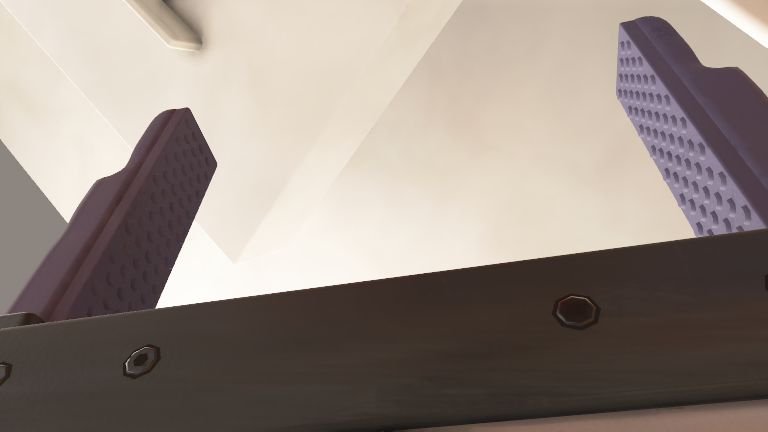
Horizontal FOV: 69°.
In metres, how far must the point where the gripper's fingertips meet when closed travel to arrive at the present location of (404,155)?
1.448

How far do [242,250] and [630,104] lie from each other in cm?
101.2

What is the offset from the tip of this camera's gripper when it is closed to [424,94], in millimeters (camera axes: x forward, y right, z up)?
(1385, 106, 300)

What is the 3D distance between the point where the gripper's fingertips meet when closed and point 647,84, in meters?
0.060

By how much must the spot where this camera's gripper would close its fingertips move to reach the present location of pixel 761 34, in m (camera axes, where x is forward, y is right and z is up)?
(0.297, 0.295, 0.113)

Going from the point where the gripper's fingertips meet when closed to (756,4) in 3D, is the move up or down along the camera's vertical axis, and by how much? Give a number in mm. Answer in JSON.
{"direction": "up", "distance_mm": 135}

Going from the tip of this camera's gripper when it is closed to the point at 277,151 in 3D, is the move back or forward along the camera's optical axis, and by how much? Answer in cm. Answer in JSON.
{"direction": "forward", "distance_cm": 86.1}

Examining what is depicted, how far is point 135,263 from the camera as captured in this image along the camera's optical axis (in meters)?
0.118

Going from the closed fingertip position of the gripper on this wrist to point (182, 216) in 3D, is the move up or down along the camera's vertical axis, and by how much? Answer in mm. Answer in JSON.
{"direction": "down", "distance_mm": 31}

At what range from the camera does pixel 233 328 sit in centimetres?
6.8

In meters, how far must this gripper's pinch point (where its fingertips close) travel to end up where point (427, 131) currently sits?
1.417

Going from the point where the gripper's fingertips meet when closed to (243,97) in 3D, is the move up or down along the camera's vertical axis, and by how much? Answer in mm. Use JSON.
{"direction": "up", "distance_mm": 185}

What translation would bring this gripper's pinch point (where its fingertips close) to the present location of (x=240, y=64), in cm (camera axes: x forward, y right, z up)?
(86.9, -26.3, 24.3)

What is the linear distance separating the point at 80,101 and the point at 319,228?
1.172 metres

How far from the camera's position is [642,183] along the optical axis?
1.319 meters

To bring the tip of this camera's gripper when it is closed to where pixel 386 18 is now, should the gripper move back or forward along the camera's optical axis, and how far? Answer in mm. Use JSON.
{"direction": "forward", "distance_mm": 724}

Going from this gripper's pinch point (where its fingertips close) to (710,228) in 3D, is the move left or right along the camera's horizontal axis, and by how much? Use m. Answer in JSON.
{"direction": "right", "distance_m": 0.053}

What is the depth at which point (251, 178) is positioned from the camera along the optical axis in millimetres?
1047

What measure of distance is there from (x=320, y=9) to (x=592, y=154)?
0.771 m

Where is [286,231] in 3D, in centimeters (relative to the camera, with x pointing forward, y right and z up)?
(117.2, -20.3, -3.2)
